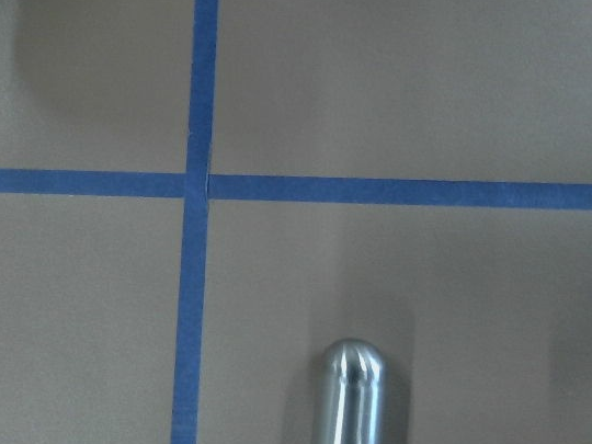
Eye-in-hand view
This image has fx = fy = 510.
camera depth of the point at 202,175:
201mm.
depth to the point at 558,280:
188mm.
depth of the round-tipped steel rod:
174mm.
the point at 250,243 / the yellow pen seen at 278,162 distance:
Not in this picture.
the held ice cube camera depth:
No held ice cube visible.
